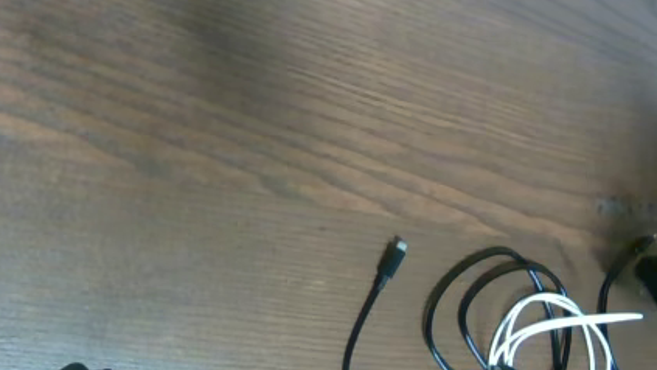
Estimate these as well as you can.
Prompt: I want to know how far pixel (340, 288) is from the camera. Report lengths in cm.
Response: 33.9

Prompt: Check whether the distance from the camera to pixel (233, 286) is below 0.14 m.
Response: no

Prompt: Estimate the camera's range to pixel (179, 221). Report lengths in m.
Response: 0.301

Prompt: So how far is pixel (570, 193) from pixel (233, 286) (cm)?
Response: 30.6

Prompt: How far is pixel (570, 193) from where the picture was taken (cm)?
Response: 44.8

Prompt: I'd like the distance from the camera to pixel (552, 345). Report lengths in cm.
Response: 40.9

